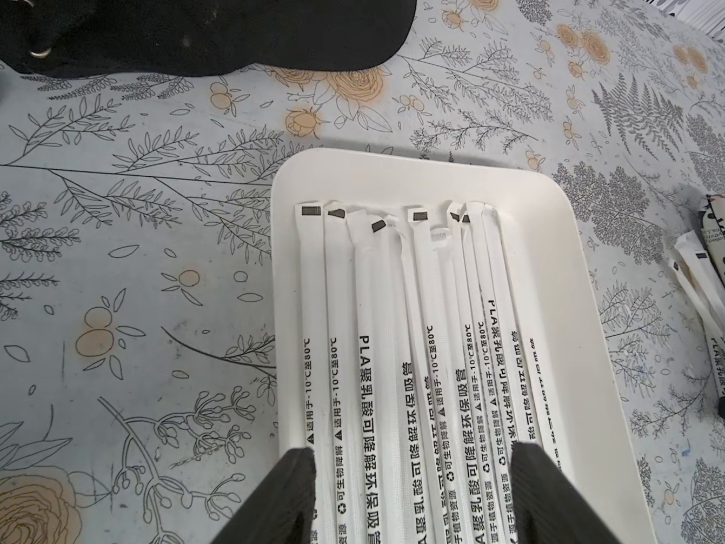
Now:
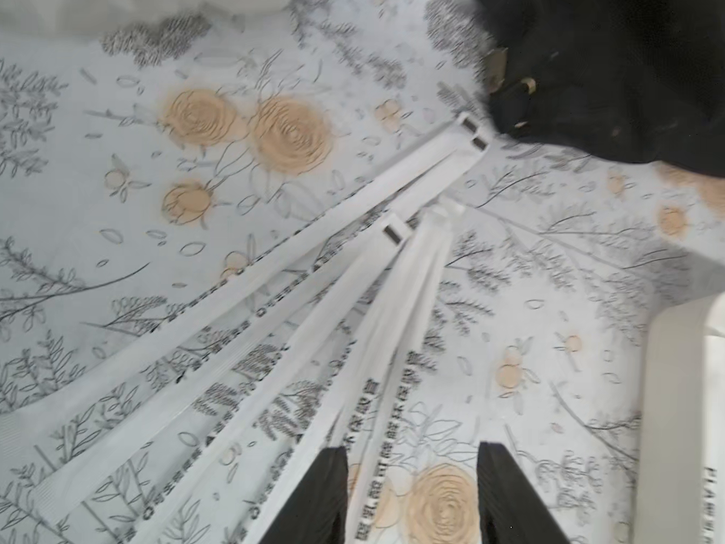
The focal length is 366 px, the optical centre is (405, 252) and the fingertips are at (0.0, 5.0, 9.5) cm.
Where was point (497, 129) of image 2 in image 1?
[15, 68]
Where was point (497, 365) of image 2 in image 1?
[74, 336]
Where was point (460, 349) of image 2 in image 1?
[7, 336]
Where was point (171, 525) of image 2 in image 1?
out of view
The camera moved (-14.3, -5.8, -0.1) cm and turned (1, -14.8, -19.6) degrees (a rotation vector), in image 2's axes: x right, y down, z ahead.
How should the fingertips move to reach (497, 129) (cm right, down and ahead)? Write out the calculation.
Same point in image 1: (15, 68)
Lens distortion: small
Without the rotation = (15, 68) rotated by (-1, 14.8, 19.6) degrees = (239, 23)
Parallax in x = 239 - 497 = -258 px
Pixels from centre = 239 - 405 = -166 px
Depth = (focal length × move right - pixels from centre × move ahead) / parallax = (366 × (-14.3) - (-166) × (-0.1)) / (-258) = (-5233.8 - 16.6) / (-258) = -5250.4 / (-258) = 20.4 cm
Right of the camera ≈ 5.1 cm
Down from the camera ≈ -6.4 cm
Offset = (right, down, depth) - fingertips = (5.1, -6.4, 20.4) - (0.0, 5.0, 9.5) = (5.1, -11.4, 10.9) cm
Is that point where the fingertips would close? no
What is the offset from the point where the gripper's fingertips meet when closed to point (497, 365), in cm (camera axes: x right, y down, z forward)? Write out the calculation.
Same point in image 1: (74, 336)
Lens distortion: small
Without the rotation = (74, 336) rotated by (-1, 14.8, 19.6) degrees = (207, 246)
Parallax in x = 207 - 497 = -290 px
Pixels from centre = 207 - 405 = -198 px
Depth = (focal length × move right - pixels from centre × move ahead) / parallax = (366 × (-14.3) - (-198) × (-0.1)) / (-290) = (-5233.8 - 19.8) / (-290) = -5253.6 / (-290) = 18.1 cm
Right of the camera ≈ 4.5 cm
Down from the camera ≈ 5.2 cm
Offset = (right, down, depth) - fingertips = (4.5, 5.2, 18.1) - (0.0, 5.0, 9.5) = (4.5, 0.2, 8.6) cm
Is that point where the fingertips would close? no
